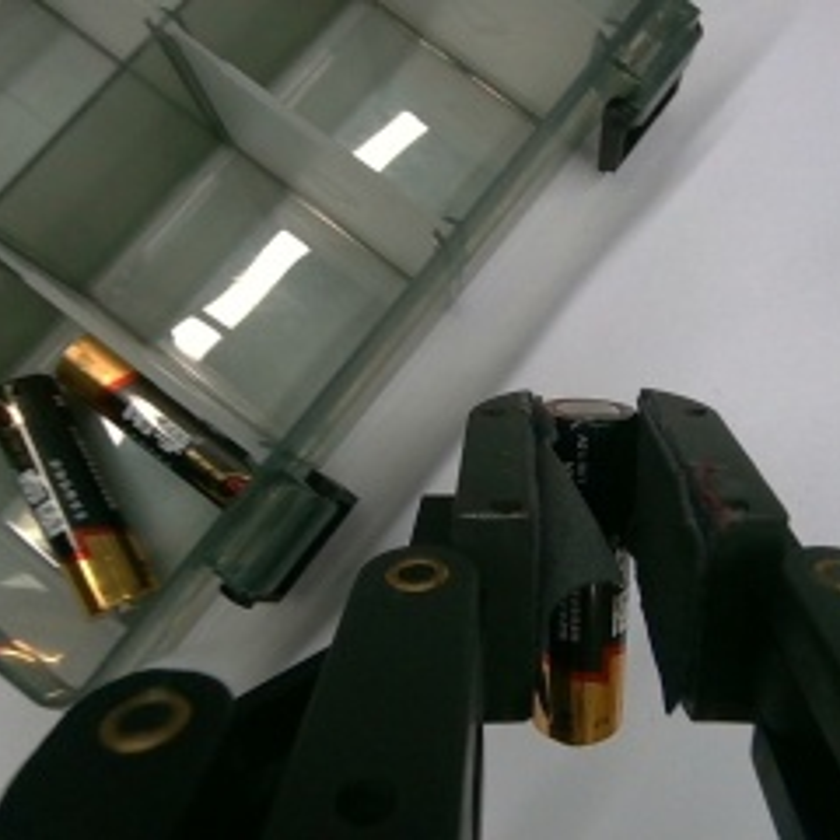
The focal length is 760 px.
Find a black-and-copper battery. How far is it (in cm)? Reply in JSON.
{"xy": [22, 407], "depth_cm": 14.5}
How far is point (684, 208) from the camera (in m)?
0.178
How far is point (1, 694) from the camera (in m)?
0.151
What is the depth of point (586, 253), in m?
0.174
